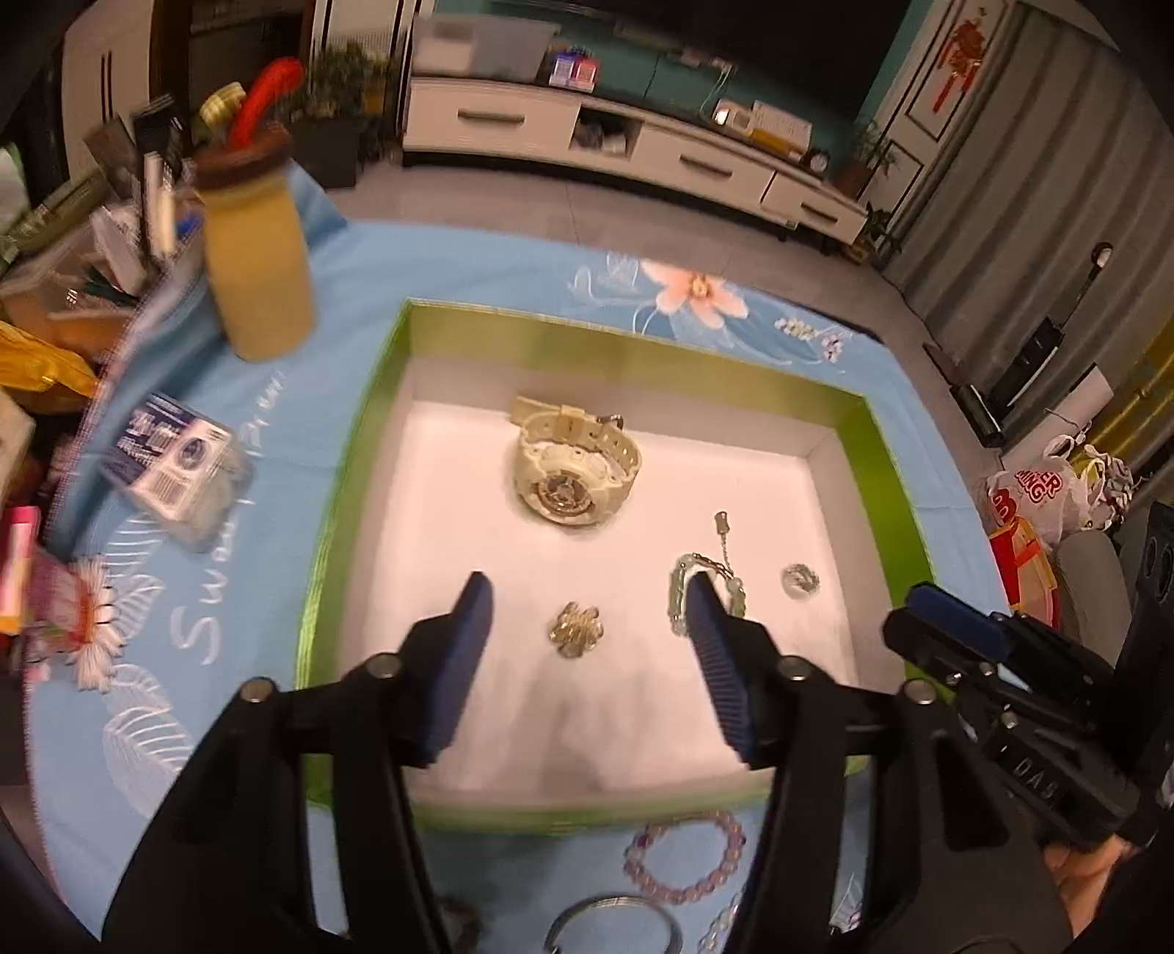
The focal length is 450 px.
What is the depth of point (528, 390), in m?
0.242
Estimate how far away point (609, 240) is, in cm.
134.0
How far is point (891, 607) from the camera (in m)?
0.206
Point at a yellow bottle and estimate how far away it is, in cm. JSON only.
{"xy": [254, 243], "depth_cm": 17.7}
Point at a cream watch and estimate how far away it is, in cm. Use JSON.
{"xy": [577, 465], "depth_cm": 20.1}
